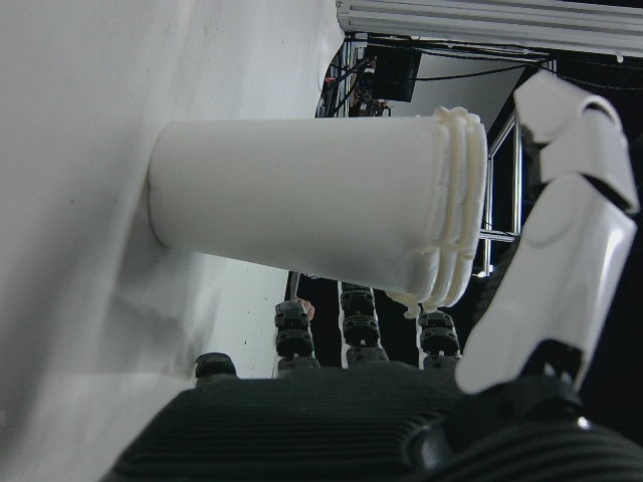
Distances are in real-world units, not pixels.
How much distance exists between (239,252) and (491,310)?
113mm

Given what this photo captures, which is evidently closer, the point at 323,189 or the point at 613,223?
the point at 613,223

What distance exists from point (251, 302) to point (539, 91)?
30.5cm

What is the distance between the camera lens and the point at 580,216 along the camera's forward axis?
0.081m

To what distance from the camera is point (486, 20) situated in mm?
643

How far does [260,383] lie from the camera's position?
97mm

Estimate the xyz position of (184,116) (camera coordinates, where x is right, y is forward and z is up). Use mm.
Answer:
(-58, 197, 54)

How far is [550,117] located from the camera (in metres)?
0.099

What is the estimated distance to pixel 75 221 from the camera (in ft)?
0.428

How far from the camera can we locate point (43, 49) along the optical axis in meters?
0.109

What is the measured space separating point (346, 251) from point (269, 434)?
0.088 metres

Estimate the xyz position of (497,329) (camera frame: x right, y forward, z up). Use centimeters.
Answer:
(3.1, 8.3, -1.5)

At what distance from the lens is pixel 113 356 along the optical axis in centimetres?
16.3

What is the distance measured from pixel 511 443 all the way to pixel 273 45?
328 mm

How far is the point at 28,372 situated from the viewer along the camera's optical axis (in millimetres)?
119

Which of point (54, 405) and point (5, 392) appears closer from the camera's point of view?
point (5, 392)

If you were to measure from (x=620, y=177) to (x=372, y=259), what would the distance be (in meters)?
0.089

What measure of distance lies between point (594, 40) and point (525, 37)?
0.091m

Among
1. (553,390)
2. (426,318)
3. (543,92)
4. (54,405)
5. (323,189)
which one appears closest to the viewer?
(553,390)

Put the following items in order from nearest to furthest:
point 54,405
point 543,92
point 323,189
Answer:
1. point 543,92
2. point 54,405
3. point 323,189

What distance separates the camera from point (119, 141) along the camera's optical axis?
148 mm

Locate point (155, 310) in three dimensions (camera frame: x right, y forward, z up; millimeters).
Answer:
(-70, 193, -28)

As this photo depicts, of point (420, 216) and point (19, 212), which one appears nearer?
point (19, 212)
